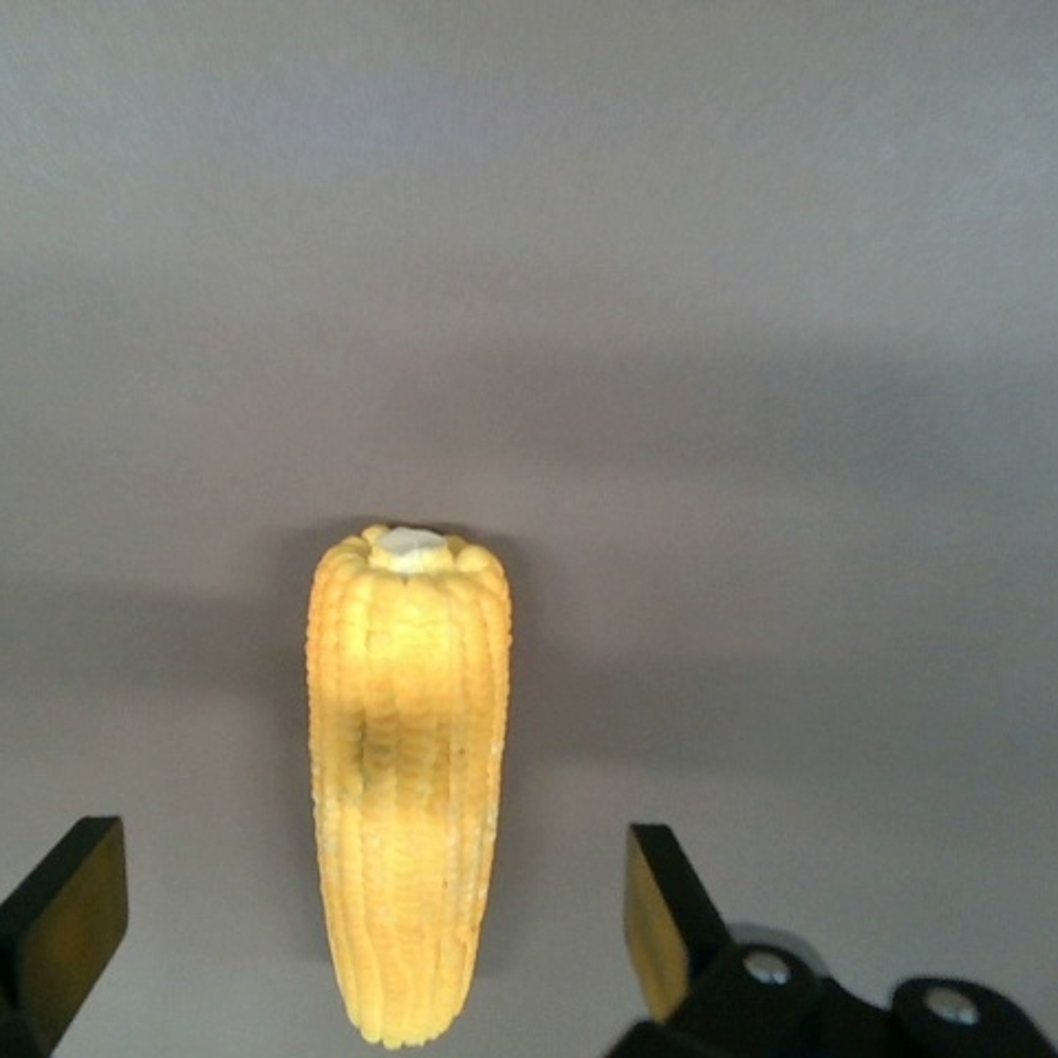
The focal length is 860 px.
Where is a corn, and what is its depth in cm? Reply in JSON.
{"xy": [413, 607], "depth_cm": 19.1}
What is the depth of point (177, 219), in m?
0.204
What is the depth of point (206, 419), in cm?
22.0
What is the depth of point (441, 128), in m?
0.196
